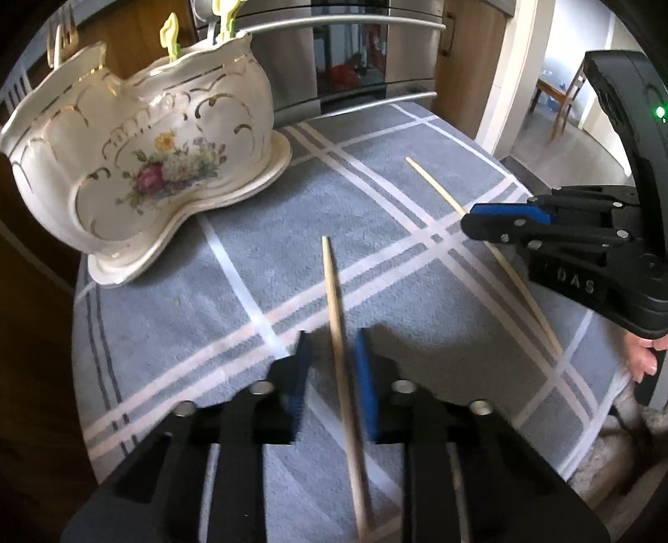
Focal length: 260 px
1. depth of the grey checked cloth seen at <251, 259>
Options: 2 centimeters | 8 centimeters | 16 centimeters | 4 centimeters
16 centimeters
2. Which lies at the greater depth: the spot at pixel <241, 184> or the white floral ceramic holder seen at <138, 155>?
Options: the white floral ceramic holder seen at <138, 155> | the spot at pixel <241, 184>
the spot at pixel <241, 184>
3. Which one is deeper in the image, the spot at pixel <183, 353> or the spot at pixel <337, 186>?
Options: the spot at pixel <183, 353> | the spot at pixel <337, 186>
the spot at pixel <337, 186>
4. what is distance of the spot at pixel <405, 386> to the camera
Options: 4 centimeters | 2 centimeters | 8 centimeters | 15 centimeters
8 centimeters
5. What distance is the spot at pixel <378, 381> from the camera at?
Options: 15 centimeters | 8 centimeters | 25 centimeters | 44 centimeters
8 centimeters
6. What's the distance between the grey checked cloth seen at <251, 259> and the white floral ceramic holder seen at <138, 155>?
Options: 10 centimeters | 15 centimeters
10 centimeters
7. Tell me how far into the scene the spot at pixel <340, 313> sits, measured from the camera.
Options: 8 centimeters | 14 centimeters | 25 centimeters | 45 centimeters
14 centimeters
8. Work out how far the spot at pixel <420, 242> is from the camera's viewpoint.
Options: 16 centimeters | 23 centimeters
16 centimeters
